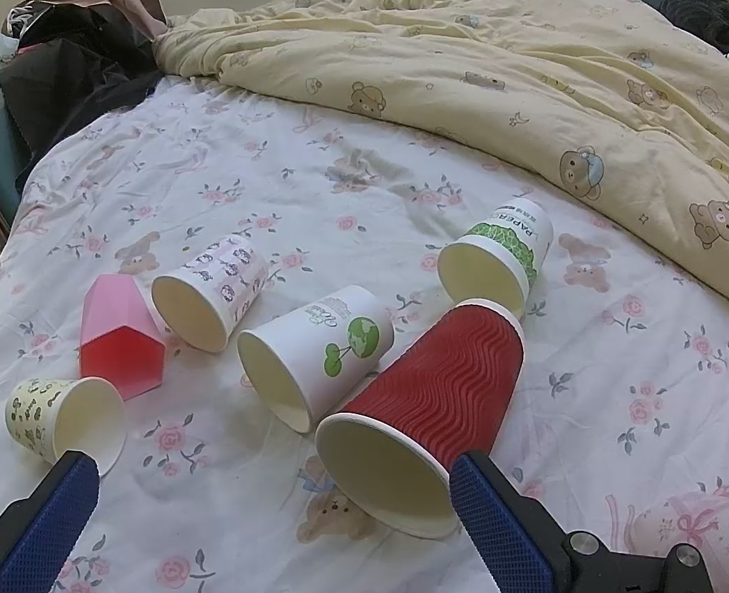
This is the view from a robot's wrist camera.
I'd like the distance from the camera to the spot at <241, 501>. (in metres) 0.229 meters
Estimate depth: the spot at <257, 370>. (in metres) 0.261 meters
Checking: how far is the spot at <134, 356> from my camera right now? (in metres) 0.263 meters
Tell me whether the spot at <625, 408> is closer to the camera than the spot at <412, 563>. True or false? false
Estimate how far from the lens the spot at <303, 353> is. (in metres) 0.230 meters
